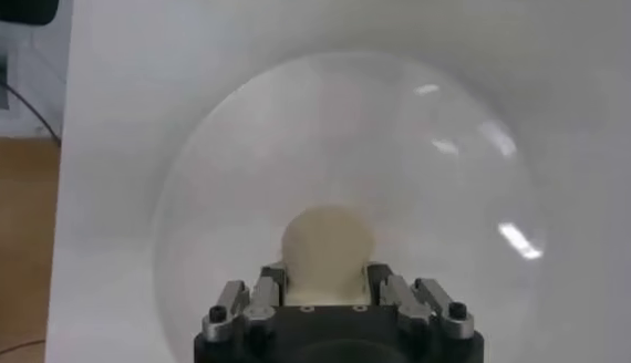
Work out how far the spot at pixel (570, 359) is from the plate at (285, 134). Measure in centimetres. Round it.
34 centimetres
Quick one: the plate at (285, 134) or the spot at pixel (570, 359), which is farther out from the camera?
the spot at pixel (570, 359)
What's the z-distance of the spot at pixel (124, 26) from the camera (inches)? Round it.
11 inches
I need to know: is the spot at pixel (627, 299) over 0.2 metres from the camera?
yes
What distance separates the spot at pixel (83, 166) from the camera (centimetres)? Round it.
27 centimetres
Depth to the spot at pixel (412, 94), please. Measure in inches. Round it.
11 inches
